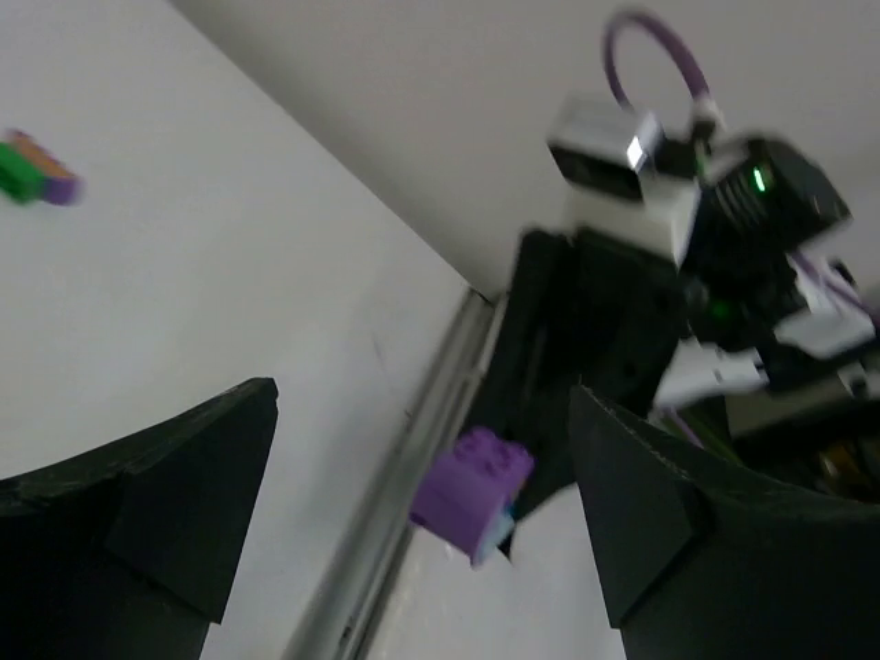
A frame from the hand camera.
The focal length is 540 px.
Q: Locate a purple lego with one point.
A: (470, 491)
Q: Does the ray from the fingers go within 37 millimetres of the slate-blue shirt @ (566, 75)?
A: I'd need a view that shows the slate-blue shirt, and this one doesn't.
